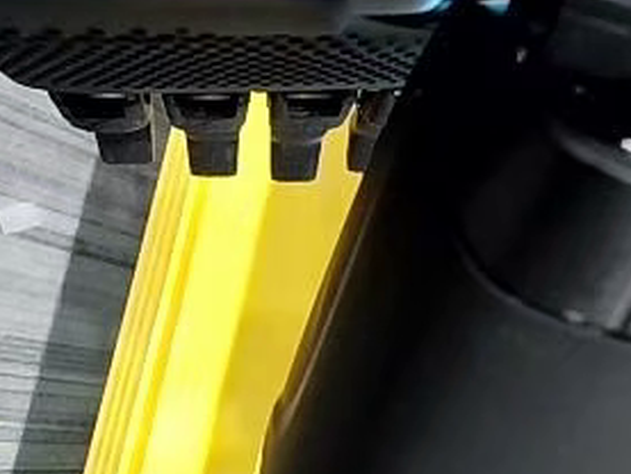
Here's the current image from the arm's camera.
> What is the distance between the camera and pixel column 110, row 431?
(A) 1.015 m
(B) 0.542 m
B
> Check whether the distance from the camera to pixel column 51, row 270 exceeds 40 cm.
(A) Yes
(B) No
A
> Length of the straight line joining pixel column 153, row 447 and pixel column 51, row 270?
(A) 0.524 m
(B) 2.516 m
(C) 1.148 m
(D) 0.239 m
D
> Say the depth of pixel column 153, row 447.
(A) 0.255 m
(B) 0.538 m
B
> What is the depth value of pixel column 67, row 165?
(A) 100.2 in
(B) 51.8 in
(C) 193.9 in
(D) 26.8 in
D
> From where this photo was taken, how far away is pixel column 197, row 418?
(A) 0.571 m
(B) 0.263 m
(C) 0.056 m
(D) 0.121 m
A
